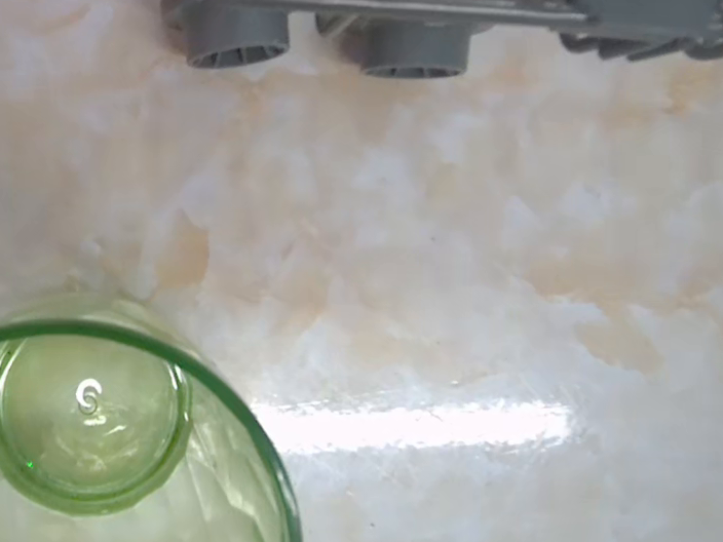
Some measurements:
Pick the farther one: the point at (474, 131) or the green tumbler seen at (60, 494). Reply in plain English.
Answer: Of the point at (474, 131) and the green tumbler seen at (60, 494), the more distant from the viewpoint is the point at (474, 131).
Pick the farther one: the point at (705, 419) or the point at (156, 466). Reply in plain English.
Answer: Of the point at (705, 419) and the point at (156, 466), the more distant from the viewpoint is the point at (705, 419).
Pick the farther one: the point at (305, 496) or the point at (374, 29). Reply in plain English.
Answer: Of the point at (305, 496) and the point at (374, 29), the more distant from the viewpoint is the point at (305, 496).
Pick the farther one: the point at (612, 66) or the point at (600, 28). Reply in plain English.
Answer: Of the point at (612, 66) and the point at (600, 28), the more distant from the viewpoint is the point at (612, 66).
Compute the norm of the vector from the green tumbler seen at (60, 494) to the point at (600, 28). Reply in plain English.
Answer: A straight line from the green tumbler seen at (60, 494) to the point at (600, 28) would be 0.170 m long.
